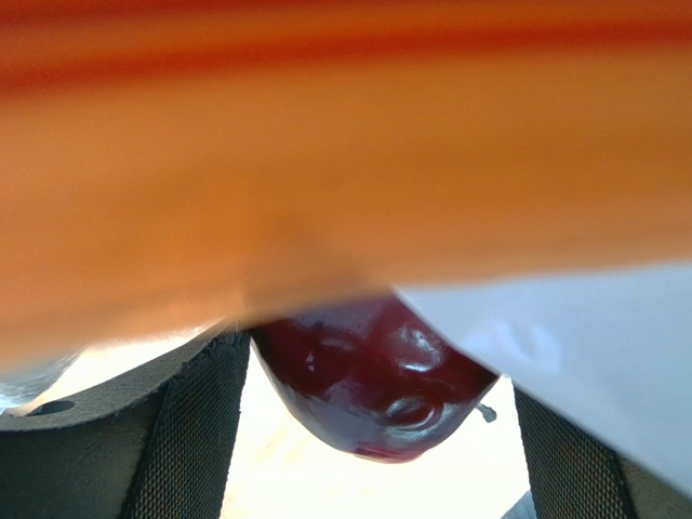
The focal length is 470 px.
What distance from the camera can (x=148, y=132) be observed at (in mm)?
163

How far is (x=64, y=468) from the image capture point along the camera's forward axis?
34 mm

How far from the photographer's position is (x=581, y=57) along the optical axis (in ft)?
0.466

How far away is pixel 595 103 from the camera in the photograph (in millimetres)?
143

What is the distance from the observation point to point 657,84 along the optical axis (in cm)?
14.0

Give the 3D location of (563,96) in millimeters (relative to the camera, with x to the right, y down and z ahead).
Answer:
(70, -52, 143)

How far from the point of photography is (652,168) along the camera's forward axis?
0.145m

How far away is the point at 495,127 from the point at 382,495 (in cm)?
18.0

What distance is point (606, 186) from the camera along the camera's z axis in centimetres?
14.8

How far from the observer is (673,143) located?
0.143m

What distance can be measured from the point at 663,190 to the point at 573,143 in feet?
0.116

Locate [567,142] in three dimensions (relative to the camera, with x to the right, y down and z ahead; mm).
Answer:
(72, -38, 146)

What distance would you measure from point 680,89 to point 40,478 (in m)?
0.180

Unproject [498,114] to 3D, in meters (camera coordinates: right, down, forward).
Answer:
(0.049, -0.047, 0.146)

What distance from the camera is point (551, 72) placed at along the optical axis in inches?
5.63
